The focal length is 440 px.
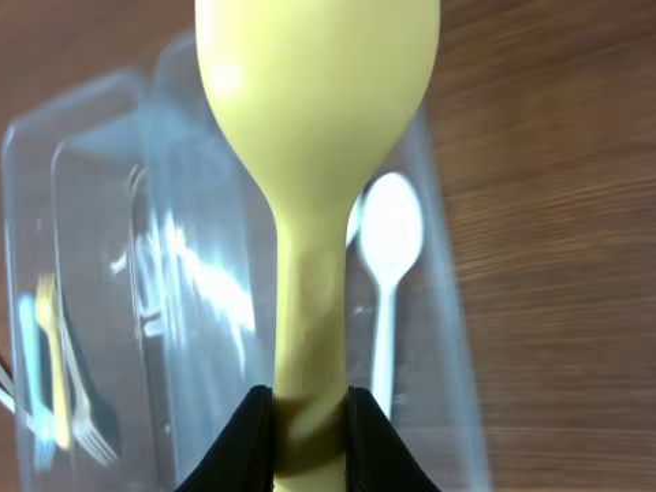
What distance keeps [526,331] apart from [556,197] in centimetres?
7.6

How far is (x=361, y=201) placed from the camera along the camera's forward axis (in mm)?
286

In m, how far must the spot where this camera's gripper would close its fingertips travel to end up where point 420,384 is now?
0.192

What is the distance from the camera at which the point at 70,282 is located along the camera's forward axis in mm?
387

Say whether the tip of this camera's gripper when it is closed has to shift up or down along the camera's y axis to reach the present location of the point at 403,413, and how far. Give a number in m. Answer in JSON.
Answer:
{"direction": "down", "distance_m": 0.068}

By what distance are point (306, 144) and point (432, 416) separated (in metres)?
0.223

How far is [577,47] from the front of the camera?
24.9 centimetres

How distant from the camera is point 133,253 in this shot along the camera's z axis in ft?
1.181

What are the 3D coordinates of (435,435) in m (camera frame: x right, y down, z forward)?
(0.063, 0.112, 0.265)

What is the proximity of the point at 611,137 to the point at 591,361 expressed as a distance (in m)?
0.119

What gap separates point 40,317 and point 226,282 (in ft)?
0.687

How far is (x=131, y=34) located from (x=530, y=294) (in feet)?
1.224

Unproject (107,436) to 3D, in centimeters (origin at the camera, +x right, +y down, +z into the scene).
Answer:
(-18.5, 16.0, 36.3)

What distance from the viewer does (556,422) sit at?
0.798ft

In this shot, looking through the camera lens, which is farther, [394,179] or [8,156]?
[8,156]

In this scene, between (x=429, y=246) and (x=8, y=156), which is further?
(x=8, y=156)

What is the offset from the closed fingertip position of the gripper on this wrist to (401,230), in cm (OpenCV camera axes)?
(4.8, -4.4, 17.7)

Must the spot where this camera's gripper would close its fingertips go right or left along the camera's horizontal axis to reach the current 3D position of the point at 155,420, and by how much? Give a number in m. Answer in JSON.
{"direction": "left", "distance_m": 0.133}

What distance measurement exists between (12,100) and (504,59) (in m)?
0.457

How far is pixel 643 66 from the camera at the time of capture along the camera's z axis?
23.7 cm

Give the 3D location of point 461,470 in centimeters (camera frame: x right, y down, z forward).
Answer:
(7.7, 13.0, 25.9)

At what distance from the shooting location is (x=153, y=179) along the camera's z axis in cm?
35.5

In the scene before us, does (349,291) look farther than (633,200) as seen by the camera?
Yes

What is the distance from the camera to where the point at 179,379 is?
337 mm

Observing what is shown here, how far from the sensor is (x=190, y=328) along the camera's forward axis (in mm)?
335

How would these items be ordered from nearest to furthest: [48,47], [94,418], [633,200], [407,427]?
[633,200] → [407,427] → [94,418] → [48,47]

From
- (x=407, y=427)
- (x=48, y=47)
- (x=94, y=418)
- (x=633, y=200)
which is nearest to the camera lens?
(x=633, y=200)
